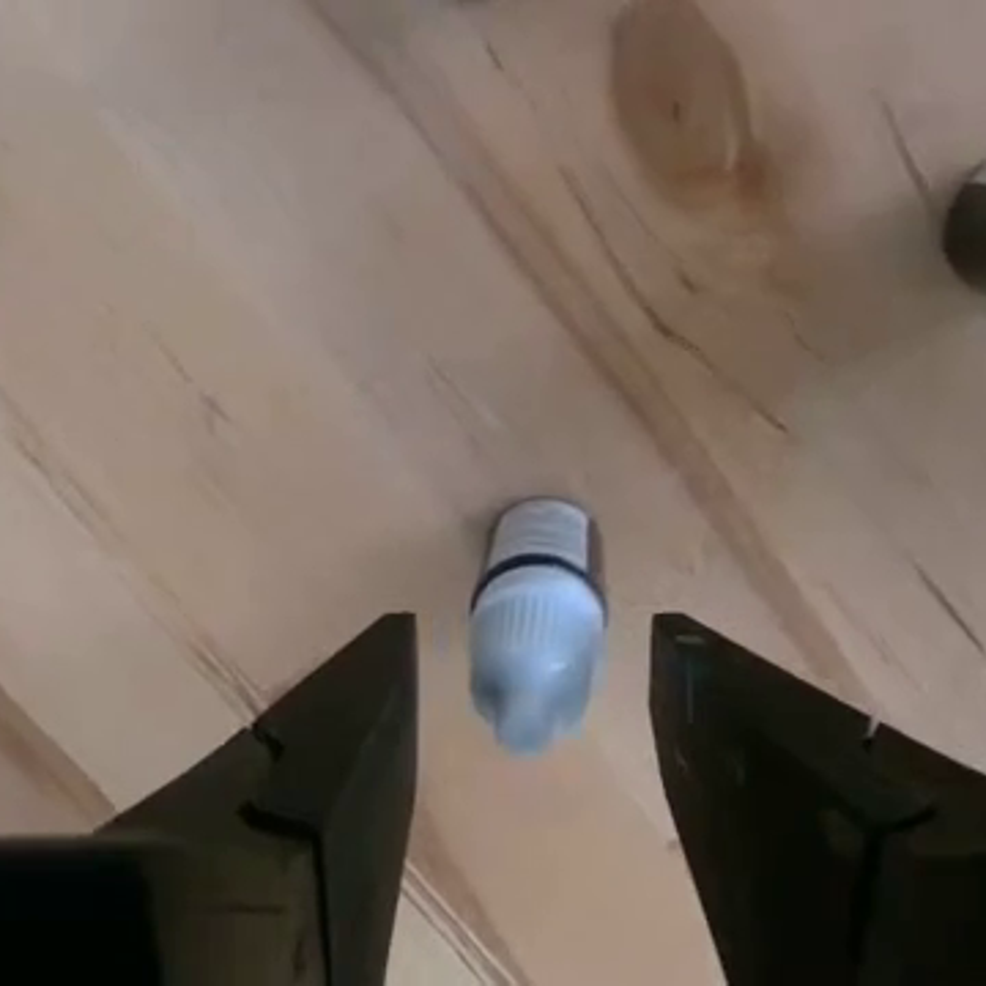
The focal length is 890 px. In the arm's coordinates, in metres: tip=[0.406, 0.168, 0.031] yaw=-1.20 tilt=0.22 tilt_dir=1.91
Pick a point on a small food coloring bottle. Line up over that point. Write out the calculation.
Small food coloring bottle: pixel (532, 617)
Going straight down, the gripper lands at: (544, 645)
Gap right in the image ≈ -0.002 m
Gap up in the image ≈ 0.004 m
Image right, in the arm's axes = (cos(yaw), sin(yaw)) = (cos(-1.20), sin(-1.20)) = (0.362, -0.932)
Image up, in the arm's axes = (-sin(yaw), cos(yaw)) = (0.932, 0.362)
Move = gap right * image right + gap up * image up = -0.002 * (0.362, -0.932) + 0.004 * (0.932, 0.362) = (0.003, 0.003) m
New position = tip + move = (0.406, 0.168) + (0.003, 0.003) = (0.409, 0.171) m
Length of the move = sqrt(0.003^2 + 0.003^2) = 0.004 m
Lined up to begin with (within 0.02 m)? 0.004 < 0.02, so yes
